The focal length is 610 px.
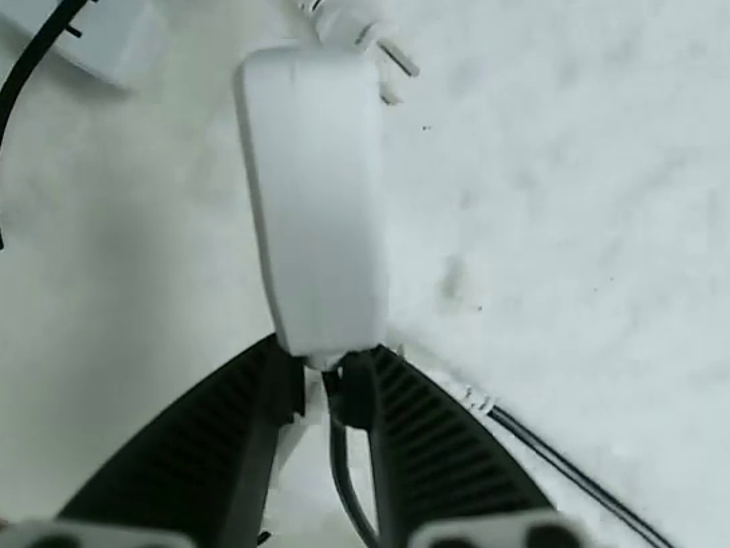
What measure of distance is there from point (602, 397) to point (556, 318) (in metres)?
0.034

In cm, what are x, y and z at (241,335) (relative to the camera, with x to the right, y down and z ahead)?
(-4.7, 2.3, 23.0)

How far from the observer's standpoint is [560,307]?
0.221 metres

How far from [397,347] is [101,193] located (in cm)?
12.5

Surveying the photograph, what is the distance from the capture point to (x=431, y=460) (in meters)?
0.095

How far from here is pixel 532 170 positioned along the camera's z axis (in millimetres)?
210

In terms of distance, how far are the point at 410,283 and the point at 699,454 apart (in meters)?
0.123

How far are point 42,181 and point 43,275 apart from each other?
0.036 meters

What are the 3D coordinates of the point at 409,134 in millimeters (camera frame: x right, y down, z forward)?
(15, -48, 209)

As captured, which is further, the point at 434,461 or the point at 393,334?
the point at 393,334

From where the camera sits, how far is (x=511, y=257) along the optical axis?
21.7 cm

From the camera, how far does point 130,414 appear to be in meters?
0.238

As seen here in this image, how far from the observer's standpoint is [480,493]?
88mm

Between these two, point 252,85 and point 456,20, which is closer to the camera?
point 252,85

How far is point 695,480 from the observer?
23.2cm

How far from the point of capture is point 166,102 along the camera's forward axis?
0.215m

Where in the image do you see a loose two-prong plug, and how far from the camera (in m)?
[370, 42], 0.201 m
